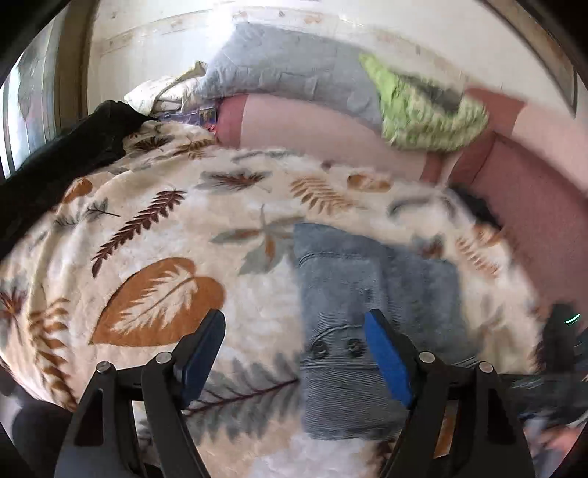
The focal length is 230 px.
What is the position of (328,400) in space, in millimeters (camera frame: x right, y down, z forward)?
(26, 108, 137)

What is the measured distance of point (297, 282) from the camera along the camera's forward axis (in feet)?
0.851

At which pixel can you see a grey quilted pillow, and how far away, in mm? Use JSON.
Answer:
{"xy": [294, 74], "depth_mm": 508}

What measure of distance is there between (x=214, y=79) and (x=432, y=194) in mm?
769

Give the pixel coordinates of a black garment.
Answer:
[55,162]

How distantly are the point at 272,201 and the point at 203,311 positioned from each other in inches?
9.46

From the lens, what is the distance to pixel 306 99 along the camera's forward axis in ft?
1.877

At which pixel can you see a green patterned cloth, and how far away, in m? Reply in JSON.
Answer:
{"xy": [430, 110], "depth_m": 0.474}

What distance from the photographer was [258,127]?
1.980 feet

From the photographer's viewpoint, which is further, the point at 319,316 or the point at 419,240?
the point at 419,240

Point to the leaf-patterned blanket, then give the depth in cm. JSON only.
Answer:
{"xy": [154, 235], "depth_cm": 27.0}

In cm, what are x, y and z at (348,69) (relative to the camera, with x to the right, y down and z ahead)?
(17.1, -57.0, 51.7)

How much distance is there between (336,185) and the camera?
48.1 centimetres

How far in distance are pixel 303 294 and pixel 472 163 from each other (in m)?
0.868

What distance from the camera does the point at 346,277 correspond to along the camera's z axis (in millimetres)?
215

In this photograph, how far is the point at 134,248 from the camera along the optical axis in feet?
0.797

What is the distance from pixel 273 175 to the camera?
0.464 metres

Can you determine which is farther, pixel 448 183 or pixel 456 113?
pixel 448 183

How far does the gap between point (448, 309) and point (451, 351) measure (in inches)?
2.16

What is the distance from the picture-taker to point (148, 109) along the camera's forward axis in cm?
51.8

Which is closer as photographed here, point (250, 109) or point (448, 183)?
point (250, 109)

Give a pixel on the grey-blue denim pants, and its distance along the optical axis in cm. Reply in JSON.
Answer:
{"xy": [371, 294], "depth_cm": 20.1}
